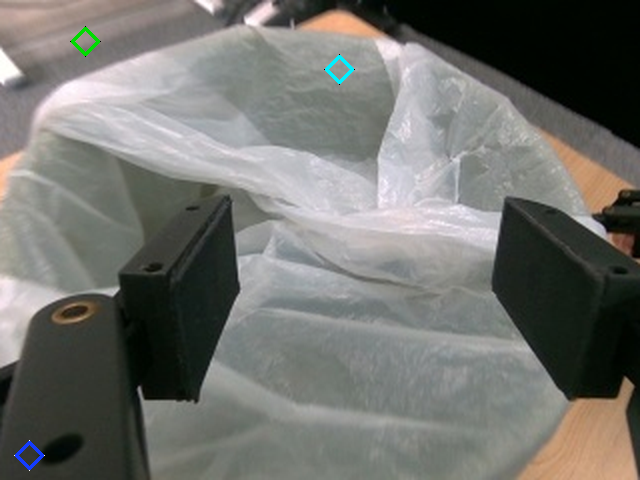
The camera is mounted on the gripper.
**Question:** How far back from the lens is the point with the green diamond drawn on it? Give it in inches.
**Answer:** 60.8

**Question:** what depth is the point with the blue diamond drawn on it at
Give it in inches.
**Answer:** 1.9

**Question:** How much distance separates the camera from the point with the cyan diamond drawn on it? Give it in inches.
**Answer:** 9.0

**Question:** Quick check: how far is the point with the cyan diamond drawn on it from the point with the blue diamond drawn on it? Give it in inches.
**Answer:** 8.5

